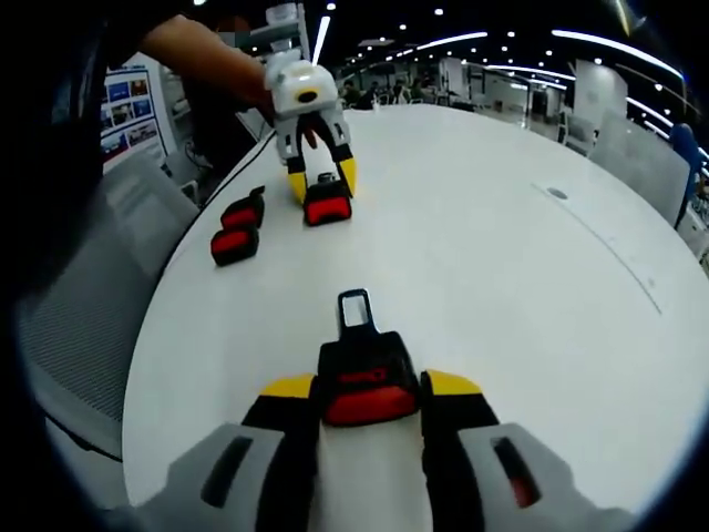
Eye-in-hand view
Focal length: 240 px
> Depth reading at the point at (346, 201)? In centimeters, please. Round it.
Around 24 centimetres
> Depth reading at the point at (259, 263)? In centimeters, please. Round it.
Around 22 centimetres
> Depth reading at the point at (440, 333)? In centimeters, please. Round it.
Around 14 centimetres
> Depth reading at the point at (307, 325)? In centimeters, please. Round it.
Around 16 centimetres
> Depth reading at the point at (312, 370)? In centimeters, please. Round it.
Around 14 centimetres
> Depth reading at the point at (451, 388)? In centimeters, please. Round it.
Around 8 centimetres
